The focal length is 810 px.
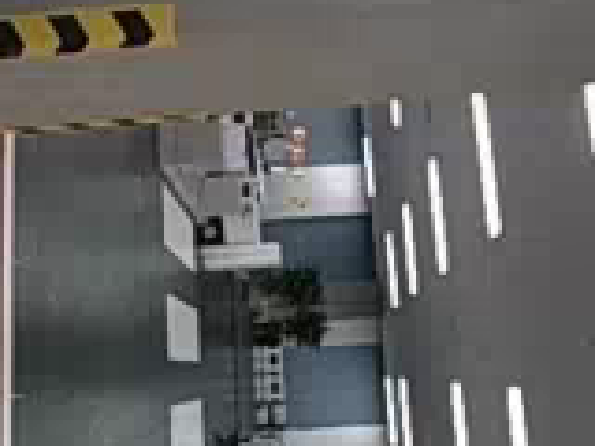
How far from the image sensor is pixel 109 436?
4516 millimetres

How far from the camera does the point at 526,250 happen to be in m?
5.87

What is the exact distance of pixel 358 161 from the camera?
14.12 metres

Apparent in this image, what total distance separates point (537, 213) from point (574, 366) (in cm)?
105.5

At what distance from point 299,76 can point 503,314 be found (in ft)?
14.66

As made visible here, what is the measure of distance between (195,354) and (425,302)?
322.5 centimetres

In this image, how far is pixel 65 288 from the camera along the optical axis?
381.1 cm

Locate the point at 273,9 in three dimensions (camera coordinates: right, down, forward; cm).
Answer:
(-7.0, -59.0, 220.9)

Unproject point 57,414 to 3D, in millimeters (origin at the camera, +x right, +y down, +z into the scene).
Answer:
(-1092, 869, 3606)

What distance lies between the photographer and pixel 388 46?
2457 mm

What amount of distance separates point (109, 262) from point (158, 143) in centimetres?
224.0

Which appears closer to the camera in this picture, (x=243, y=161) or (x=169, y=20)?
(x=169, y=20)

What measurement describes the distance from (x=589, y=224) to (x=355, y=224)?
9588 millimetres

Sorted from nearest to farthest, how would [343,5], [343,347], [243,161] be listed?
[343,5], [243,161], [343,347]

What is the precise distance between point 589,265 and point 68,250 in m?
2.81

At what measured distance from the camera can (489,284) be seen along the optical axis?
7.02 meters

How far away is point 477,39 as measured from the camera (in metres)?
2.48

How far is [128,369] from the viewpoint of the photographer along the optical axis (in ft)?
16.56

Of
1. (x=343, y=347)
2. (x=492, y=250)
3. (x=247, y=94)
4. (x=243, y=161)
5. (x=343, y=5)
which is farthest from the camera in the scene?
(x=343, y=347)

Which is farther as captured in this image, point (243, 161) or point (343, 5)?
point (243, 161)

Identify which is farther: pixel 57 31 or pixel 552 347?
pixel 552 347

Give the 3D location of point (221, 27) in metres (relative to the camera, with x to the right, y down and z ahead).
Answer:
(-0.216, -0.545, 2.227)

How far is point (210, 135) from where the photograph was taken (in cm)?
707.6
